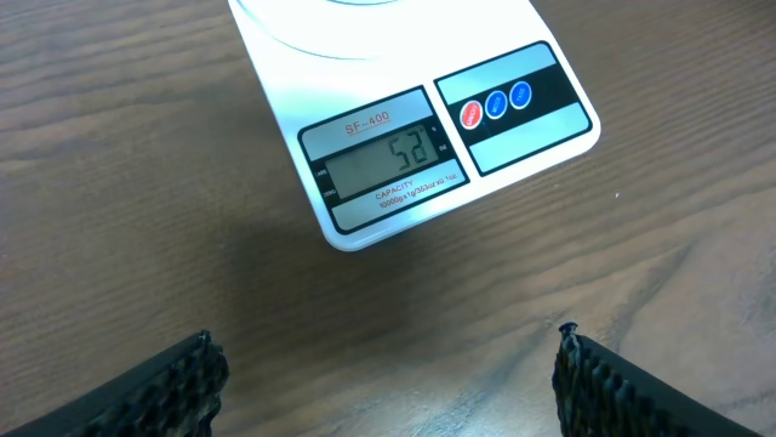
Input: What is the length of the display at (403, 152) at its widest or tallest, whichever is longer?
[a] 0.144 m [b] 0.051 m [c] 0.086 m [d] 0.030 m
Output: [b] 0.051 m
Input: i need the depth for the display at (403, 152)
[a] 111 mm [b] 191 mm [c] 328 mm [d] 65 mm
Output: [b] 191 mm
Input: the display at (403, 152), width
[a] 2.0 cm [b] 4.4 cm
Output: [a] 2.0 cm
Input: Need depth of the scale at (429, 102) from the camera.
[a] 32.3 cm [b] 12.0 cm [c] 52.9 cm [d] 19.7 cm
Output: [d] 19.7 cm
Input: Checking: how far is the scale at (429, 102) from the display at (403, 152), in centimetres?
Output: 3.0 cm.
